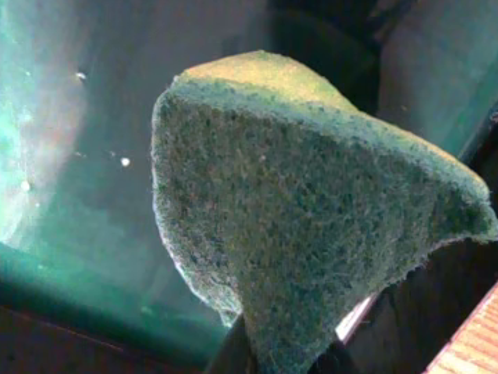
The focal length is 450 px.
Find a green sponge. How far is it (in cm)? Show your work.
Position in the image: (299, 218)
Edge pixels: (163, 93), (364, 298)
Size in pixels = sqrt((364 - 163)**2 + (298 - 93)**2) = 287 px
Actual size ~ 4.9 cm
Depth = focal length * actual size / size in pixels = 450 * 4.9 / 287 = 7.7 cm
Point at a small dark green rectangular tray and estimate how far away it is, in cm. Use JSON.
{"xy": [112, 81], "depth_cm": 14.4}
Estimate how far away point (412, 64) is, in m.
0.138
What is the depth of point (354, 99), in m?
0.144
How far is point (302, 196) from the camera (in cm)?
7.1
